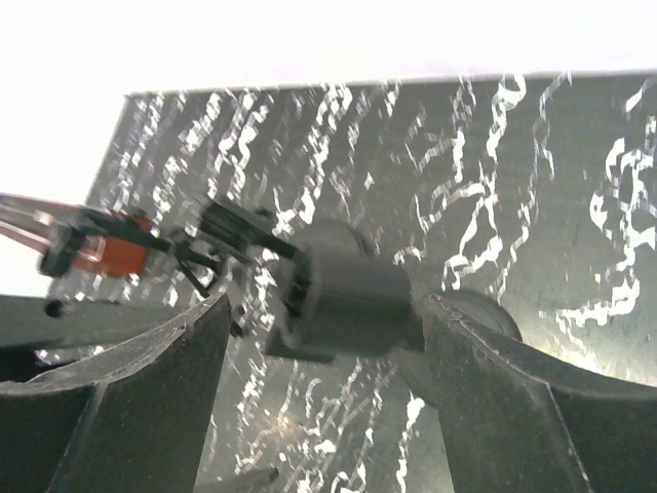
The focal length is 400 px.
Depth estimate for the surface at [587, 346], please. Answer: I'd estimate 31.7cm.
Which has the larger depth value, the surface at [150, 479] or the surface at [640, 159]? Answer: The surface at [640, 159], by depth.
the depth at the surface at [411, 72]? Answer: It's about 46.7cm away.
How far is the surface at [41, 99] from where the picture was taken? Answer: It's roughly 73.1cm from the lens.
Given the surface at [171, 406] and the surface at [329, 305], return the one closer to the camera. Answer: Going with the surface at [171, 406].
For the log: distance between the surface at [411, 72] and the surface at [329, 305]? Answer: Somewhere around 40.6cm.
